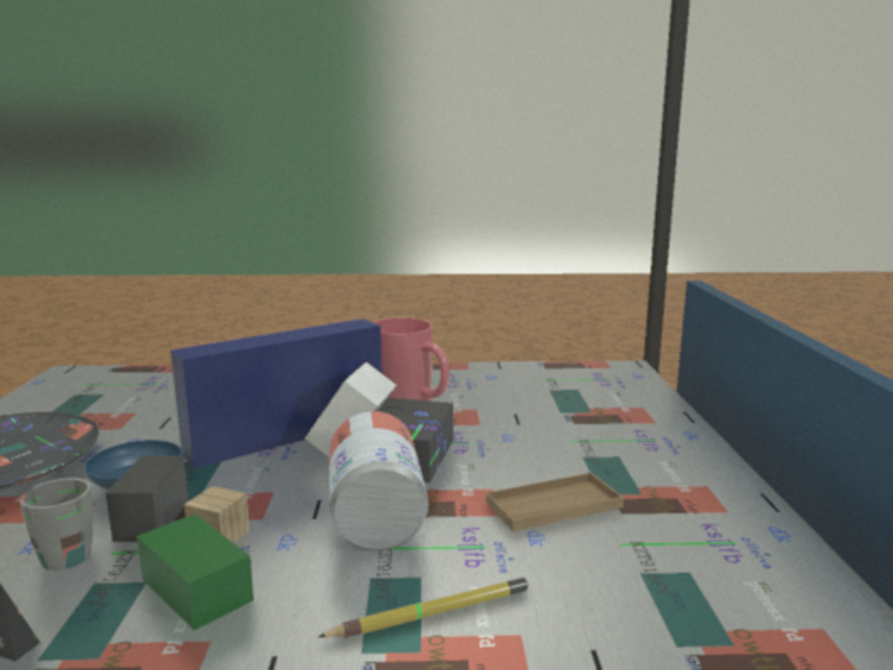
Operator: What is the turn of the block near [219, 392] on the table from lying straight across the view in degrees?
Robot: Roughly 36 deg.
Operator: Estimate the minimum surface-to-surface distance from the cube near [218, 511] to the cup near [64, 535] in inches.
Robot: Roughly 2.6 inches.
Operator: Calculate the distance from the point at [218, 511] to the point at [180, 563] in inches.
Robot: Roughly 2.8 inches.
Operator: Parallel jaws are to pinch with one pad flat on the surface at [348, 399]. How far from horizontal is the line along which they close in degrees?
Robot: Roughly 0 deg.
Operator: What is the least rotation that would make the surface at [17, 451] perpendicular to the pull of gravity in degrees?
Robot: Roughly 0 deg.
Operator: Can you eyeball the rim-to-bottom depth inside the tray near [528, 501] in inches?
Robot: Roughly 0.3 inches.
